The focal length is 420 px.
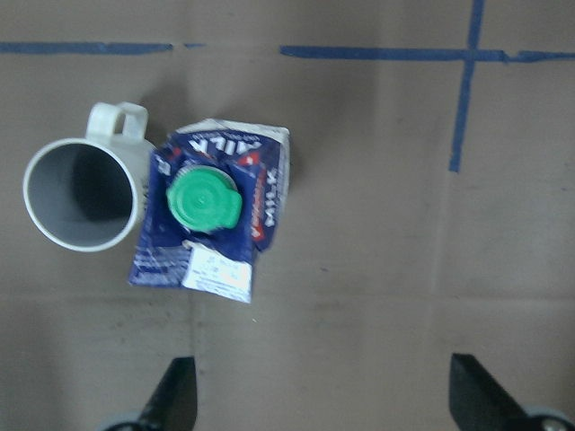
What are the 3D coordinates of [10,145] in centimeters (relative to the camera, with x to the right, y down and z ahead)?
(-26.0, -6.2, 38.0)

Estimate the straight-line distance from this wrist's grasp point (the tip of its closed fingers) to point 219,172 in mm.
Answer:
108

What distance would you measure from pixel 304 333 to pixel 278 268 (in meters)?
0.079

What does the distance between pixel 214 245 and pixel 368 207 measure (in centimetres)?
21.4

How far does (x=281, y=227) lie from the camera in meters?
0.405

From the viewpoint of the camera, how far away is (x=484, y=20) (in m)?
0.355

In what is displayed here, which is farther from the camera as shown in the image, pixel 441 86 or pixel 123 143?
pixel 441 86

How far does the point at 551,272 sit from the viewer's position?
42.1 centimetres

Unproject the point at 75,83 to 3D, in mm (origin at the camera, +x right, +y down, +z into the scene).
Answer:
(-192, -115, 365)

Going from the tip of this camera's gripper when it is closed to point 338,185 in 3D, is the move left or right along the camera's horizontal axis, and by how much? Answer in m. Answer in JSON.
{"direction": "right", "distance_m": 0.032}

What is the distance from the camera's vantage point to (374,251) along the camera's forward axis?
0.413 meters

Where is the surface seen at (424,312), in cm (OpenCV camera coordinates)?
(13.7, 10.3, 43.2)

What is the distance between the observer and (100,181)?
37.3cm

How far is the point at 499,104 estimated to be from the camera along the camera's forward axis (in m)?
0.374

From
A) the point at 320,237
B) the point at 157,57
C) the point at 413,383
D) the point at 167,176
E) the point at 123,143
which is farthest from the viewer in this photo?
the point at 413,383

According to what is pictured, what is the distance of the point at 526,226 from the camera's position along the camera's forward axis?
1.336 ft

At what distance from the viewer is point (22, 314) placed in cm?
42.9

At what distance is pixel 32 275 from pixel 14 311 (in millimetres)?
49

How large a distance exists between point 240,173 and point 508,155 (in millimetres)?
287

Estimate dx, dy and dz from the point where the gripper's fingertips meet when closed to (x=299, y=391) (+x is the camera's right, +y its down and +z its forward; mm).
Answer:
(-3, 137, 299)

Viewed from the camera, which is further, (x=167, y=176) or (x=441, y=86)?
(x=441, y=86)

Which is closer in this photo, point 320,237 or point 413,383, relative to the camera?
point 320,237

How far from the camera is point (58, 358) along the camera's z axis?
0.445 meters

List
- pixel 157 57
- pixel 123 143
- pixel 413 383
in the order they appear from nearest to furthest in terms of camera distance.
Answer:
pixel 123 143 → pixel 157 57 → pixel 413 383

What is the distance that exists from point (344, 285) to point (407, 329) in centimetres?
8.5

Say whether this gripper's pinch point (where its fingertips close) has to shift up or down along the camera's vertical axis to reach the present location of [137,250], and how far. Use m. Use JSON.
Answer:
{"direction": "up", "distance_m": 0.039}

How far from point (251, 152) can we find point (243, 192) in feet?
0.077
